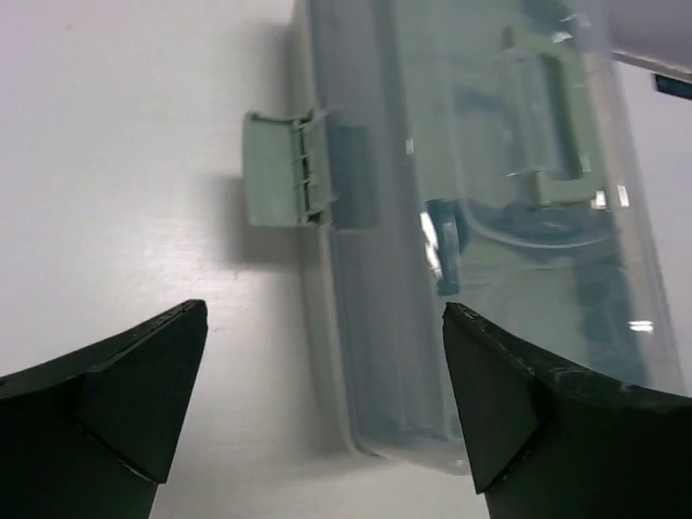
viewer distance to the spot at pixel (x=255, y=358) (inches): 15.2
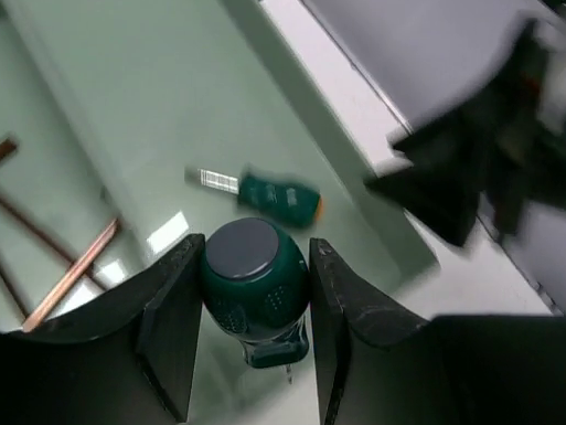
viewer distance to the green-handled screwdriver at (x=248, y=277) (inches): 4.7
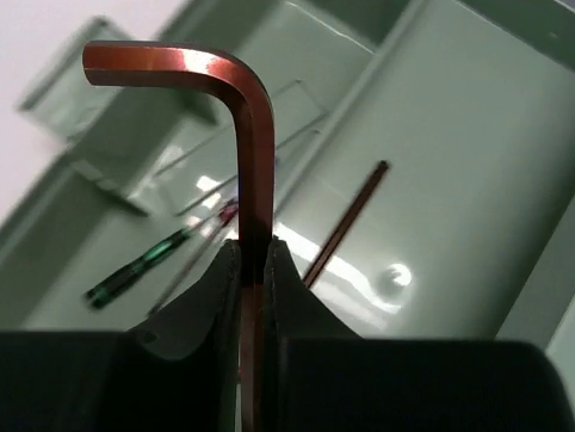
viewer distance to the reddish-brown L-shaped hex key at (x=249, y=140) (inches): 4.6
